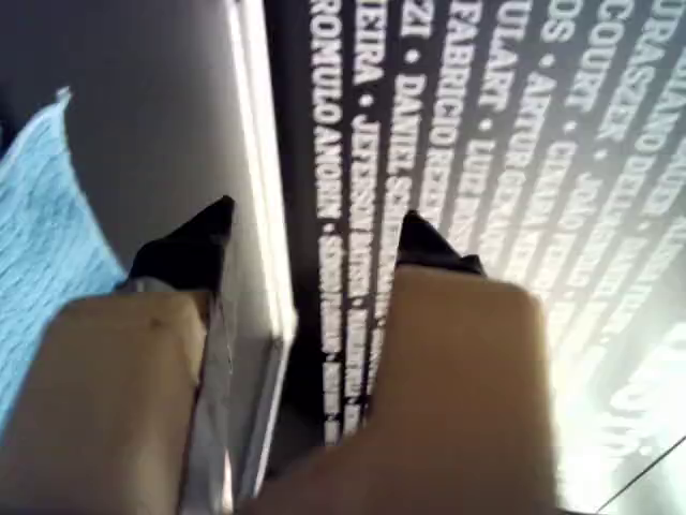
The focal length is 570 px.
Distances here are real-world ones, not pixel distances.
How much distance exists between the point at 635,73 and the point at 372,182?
0.303m

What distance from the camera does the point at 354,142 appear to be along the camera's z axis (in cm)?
66.4

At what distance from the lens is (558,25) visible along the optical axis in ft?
1.746

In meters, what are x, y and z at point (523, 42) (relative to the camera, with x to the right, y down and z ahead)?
(0.199, -0.218, 0.548)

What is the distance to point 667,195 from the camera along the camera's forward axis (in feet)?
2.182

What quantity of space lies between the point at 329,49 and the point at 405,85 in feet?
0.291

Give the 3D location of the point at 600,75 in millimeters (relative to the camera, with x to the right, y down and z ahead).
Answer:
(282, -191, 564)

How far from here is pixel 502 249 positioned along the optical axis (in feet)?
2.542

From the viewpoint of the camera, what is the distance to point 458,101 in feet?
1.987

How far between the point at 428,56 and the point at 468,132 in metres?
0.106

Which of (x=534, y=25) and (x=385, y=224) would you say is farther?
(x=385, y=224)

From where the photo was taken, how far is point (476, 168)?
0.672m

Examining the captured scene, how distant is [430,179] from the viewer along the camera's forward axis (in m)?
0.695

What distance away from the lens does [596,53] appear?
547mm

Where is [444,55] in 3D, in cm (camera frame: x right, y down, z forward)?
(12.6, -21.3, 56.8)

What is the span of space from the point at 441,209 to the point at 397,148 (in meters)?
0.114

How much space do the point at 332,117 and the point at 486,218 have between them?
245mm

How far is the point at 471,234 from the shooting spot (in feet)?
2.495

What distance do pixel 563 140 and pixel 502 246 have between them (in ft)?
0.606
